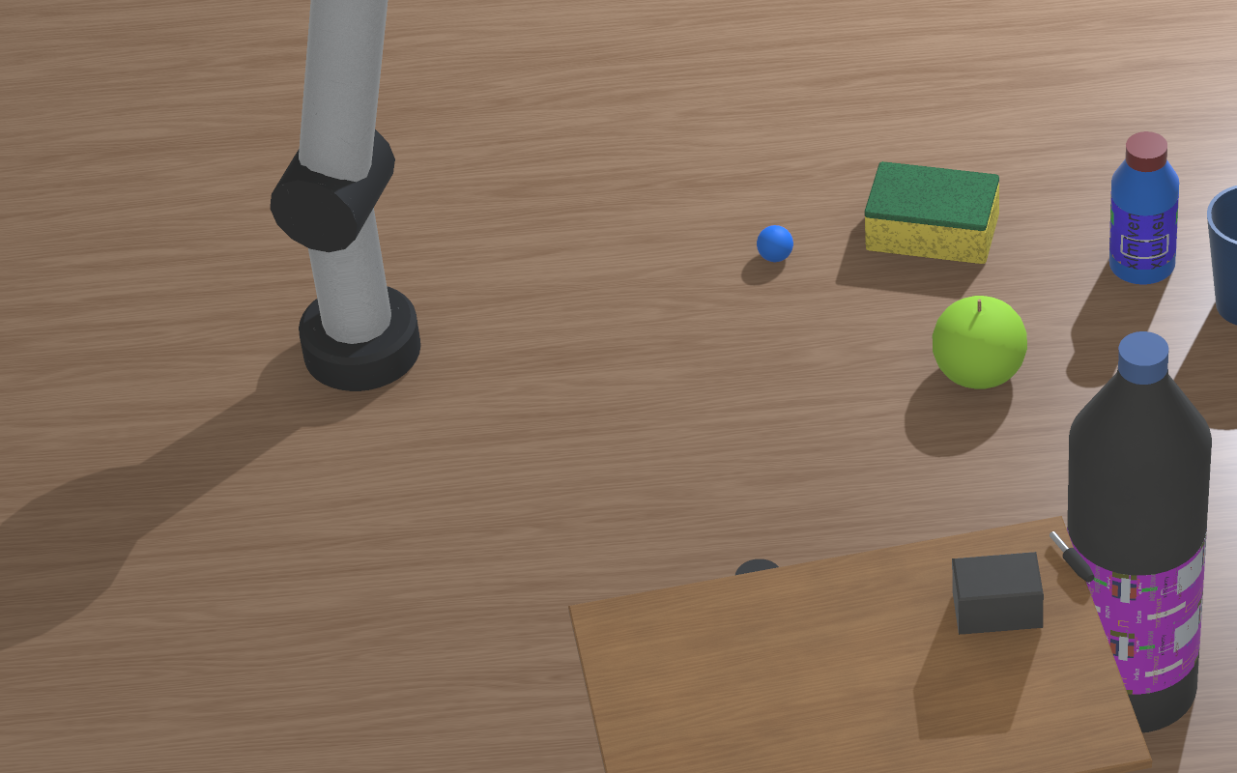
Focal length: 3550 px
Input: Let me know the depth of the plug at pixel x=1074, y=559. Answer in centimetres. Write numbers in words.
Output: Two hundred two centimetres
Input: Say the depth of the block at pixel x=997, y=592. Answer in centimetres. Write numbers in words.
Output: One hundred ninety-eight centimetres
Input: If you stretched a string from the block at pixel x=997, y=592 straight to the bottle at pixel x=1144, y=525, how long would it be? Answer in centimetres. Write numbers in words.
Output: Twenty-five centimetres
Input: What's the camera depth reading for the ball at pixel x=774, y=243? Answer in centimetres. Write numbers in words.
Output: Two hundred sixty-six centimetres
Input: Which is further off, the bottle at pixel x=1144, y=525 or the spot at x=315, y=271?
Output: The spot at x=315, y=271
